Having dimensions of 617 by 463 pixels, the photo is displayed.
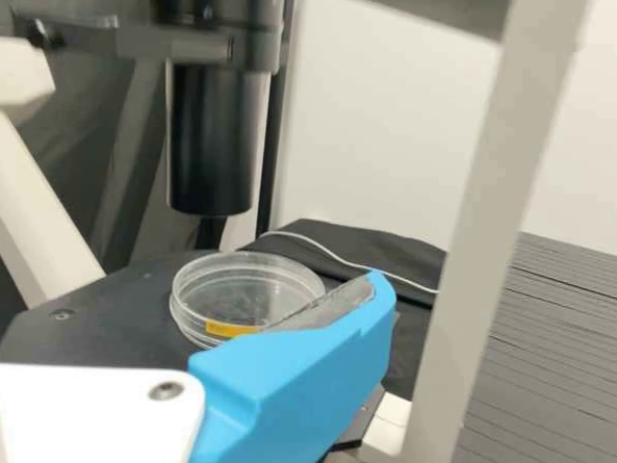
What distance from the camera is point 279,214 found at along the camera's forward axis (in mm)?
994

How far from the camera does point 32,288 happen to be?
27.6 cm

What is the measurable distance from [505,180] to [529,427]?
17.5cm

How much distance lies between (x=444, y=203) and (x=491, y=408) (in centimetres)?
59.0

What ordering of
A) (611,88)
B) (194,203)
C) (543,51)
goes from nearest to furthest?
1. (543,51)
2. (194,203)
3. (611,88)

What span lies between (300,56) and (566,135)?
18.99 inches

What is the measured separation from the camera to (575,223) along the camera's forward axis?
0.742 meters

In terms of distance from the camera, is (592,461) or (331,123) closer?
(592,461)

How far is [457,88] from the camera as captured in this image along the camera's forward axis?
77.8 cm

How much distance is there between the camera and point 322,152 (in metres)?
0.917

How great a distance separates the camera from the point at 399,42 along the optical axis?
0.801m

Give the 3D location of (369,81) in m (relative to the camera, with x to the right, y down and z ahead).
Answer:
(0.110, -0.270, 0.841)

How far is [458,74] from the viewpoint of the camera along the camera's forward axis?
2.532ft

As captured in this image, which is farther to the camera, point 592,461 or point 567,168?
point 567,168

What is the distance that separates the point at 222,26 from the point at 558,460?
0.269 meters

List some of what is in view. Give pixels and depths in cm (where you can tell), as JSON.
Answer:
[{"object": "black condenser tube", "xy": [210, 145], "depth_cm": 20.3}, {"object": "dish", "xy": [215, 288]}]

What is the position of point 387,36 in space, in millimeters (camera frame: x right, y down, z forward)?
(136, -336, 807)

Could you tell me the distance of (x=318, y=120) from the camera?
904 mm
